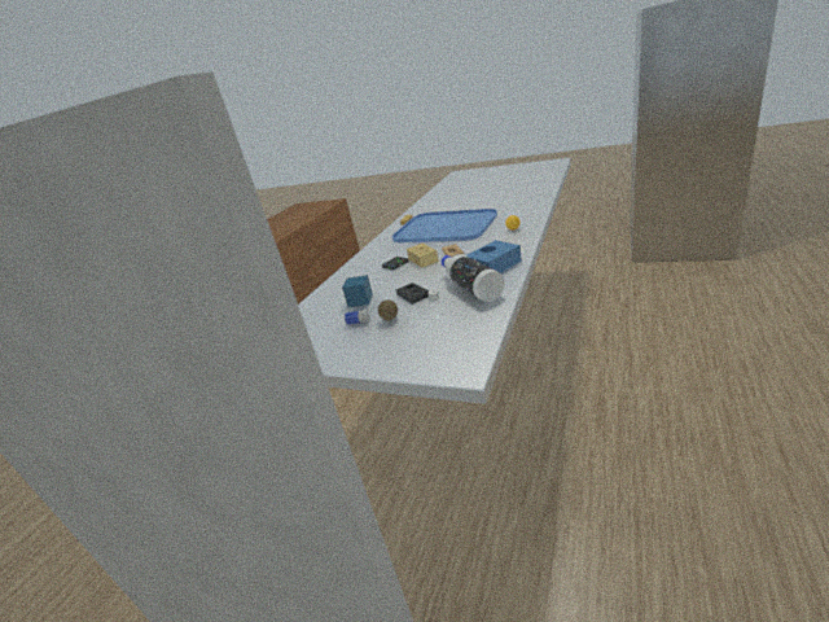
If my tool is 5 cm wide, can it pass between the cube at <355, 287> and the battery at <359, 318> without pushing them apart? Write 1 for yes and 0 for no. 1
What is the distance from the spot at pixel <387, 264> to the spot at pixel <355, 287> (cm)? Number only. 20
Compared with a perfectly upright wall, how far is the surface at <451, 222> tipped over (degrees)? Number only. 90
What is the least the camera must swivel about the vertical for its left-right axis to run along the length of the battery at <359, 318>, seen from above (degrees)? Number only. 5
